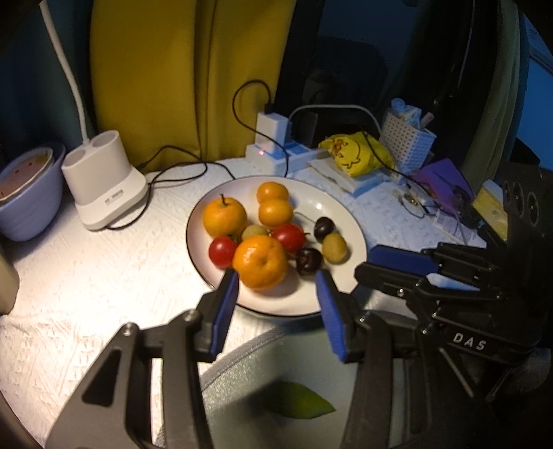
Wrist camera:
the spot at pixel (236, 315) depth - 16 cm.
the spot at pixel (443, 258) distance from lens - 14 cm.
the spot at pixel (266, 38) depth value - 20 cm.
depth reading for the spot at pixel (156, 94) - 20 cm.
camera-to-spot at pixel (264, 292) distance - 18 cm.
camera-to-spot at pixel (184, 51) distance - 17 cm.
